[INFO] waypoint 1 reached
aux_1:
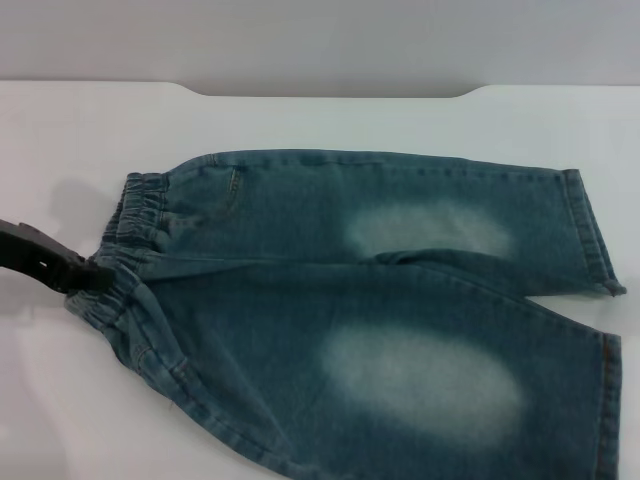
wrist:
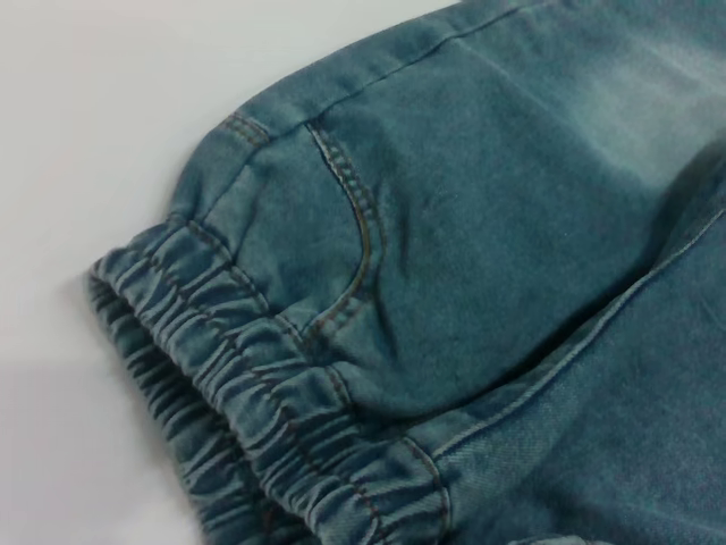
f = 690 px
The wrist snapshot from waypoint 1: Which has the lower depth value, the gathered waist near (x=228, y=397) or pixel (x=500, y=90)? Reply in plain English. The gathered waist near (x=228, y=397) and pixel (x=500, y=90) differ in depth, and the closer of them is the gathered waist near (x=228, y=397).
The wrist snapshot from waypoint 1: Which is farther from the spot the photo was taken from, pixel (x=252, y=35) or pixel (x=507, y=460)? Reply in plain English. Of pixel (x=252, y=35) and pixel (x=507, y=460), the camera is farther from pixel (x=252, y=35).
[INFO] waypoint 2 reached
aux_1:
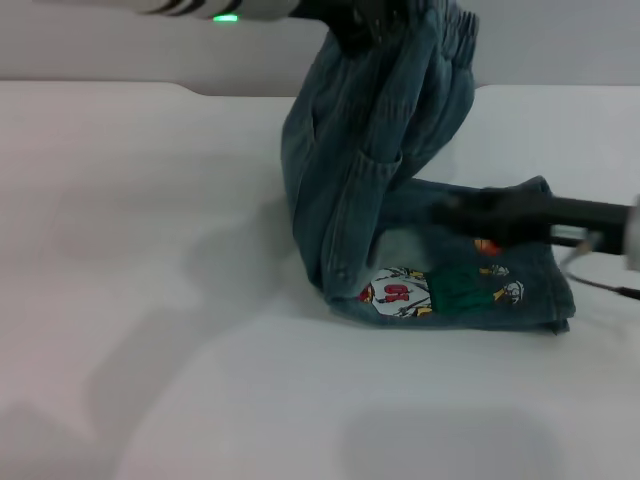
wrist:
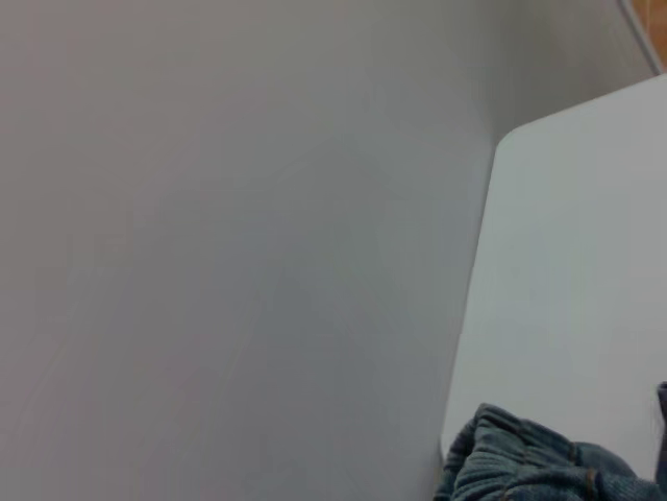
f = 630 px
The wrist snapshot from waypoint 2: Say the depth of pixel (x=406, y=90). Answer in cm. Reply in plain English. The camera sees pixel (x=406, y=90) at a depth of 63.0 cm.
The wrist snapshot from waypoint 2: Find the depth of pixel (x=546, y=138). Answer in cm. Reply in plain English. From the lens, pixel (x=546, y=138) is about 70.7 cm away.
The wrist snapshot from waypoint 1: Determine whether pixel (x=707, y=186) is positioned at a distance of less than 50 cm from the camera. yes
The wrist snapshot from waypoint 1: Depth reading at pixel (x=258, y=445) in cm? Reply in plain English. The distance between the lens and pixel (x=258, y=445) is 23.7 cm.
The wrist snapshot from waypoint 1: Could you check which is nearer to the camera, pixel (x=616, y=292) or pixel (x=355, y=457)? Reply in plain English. Out of pixel (x=616, y=292) and pixel (x=355, y=457), closest to the camera is pixel (x=355, y=457).
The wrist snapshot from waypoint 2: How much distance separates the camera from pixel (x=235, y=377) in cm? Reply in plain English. The distance between the lens and pixel (x=235, y=377) is 41.6 cm.
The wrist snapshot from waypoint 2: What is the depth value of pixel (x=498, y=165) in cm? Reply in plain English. Seen from the camera, pixel (x=498, y=165) lies at a depth of 73.5 cm.
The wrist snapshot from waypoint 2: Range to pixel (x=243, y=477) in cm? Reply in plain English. Along the camera's viewing axis, pixel (x=243, y=477) is 40.4 cm out.
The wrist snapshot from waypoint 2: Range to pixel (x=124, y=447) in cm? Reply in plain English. Seen from the camera, pixel (x=124, y=447) lies at a depth of 35.4 cm.
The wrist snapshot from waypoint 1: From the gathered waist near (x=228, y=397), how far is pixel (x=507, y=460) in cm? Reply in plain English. From the gathered waist near (x=228, y=397) to pixel (x=507, y=460) it is 10.6 cm.
